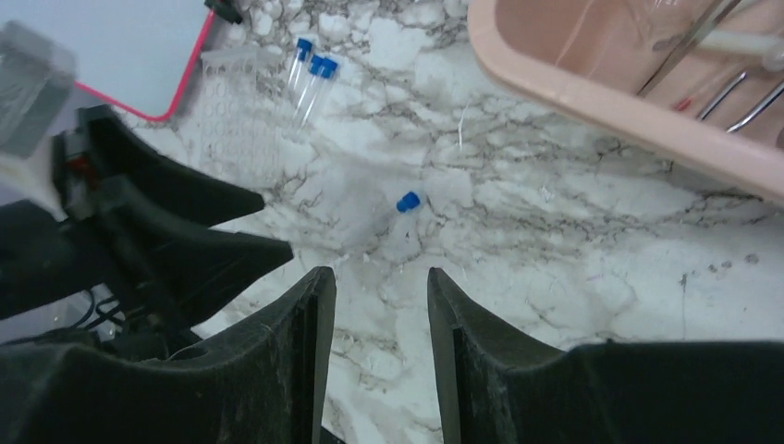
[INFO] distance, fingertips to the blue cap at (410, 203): 182 mm
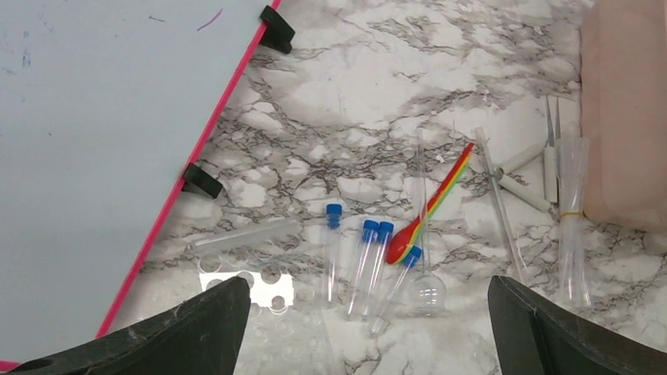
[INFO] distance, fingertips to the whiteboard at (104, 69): 239 mm
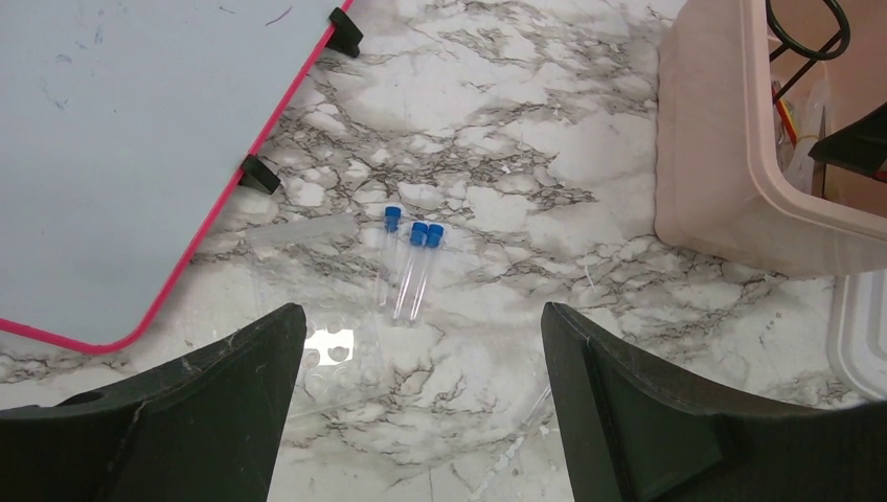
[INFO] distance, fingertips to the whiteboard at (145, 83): 253 mm
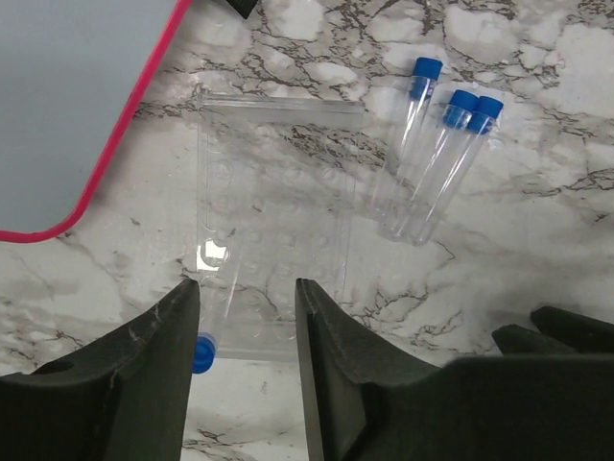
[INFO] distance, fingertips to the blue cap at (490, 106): 154 mm
